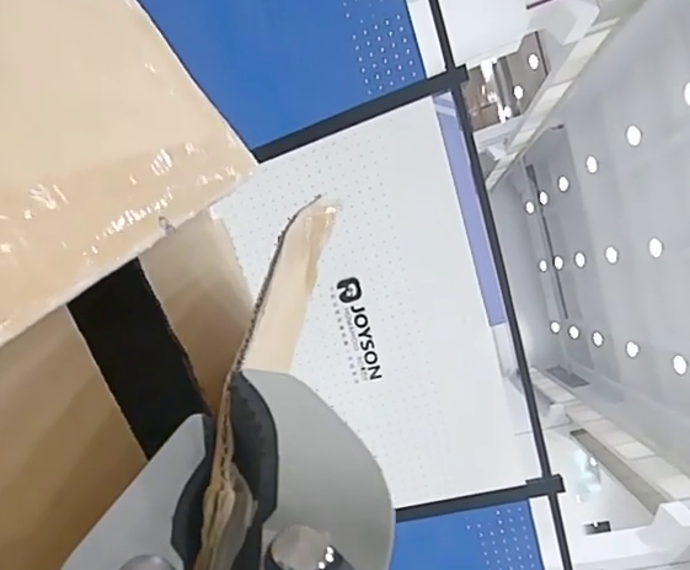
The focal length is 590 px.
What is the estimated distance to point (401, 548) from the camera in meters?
2.334

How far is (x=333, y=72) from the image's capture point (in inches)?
91.75

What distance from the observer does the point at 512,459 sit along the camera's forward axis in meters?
2.285

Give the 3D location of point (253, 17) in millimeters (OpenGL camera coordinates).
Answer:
(-346, 967, -2368)

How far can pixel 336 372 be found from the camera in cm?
237.1

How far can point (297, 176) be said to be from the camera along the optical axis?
7.766 feet

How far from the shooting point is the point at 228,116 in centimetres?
240.5

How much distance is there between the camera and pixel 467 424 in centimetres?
230.4

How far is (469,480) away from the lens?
2305mm

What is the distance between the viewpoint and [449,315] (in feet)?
7.576
